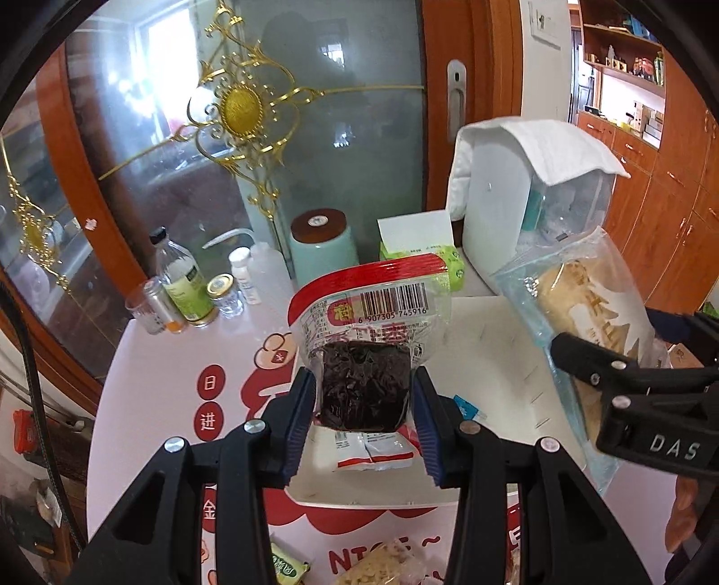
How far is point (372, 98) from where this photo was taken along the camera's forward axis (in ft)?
1.138

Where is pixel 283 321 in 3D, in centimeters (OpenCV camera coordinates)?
(-12.5, 2.7, 45.2)

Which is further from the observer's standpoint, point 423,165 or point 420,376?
point 423,165

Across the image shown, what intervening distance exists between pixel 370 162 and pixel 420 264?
388mm

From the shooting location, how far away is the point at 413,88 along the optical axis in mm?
341

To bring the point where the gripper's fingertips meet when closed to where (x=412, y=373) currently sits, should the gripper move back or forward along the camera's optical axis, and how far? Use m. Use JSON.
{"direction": "back", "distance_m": 0.019}

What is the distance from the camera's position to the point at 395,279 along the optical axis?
116mm

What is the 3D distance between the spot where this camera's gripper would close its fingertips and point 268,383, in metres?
0.286

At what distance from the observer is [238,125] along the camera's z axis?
0.325m

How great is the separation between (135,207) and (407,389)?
537 millimetres

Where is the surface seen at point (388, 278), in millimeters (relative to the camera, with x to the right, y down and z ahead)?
(13, -11, 117)

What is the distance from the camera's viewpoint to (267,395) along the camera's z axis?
0.361 metres

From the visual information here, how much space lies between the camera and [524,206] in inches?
11.56

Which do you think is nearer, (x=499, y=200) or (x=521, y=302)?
(x=521, y=302)

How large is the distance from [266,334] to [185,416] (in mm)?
192

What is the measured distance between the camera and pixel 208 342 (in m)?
0.434

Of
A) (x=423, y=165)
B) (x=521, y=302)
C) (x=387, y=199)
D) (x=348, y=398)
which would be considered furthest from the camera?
(x=387, y=199)

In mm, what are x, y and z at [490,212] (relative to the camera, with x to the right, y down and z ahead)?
(203, -141, 370)

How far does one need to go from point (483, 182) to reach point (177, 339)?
0.598 m

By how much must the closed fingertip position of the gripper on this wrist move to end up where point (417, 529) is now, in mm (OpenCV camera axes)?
(66, 212, 95)

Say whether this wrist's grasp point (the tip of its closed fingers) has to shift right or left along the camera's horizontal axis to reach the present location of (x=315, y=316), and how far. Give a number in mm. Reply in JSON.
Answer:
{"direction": "left", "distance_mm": 19}

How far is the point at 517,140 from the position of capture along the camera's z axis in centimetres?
24.2

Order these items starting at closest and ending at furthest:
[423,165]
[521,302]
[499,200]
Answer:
[521,302] → [499,200] → [423,165]

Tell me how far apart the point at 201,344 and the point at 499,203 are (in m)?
0.536

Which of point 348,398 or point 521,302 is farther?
point 521,302

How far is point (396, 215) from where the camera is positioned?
52.1 centimetres

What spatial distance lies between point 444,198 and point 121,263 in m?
0.654
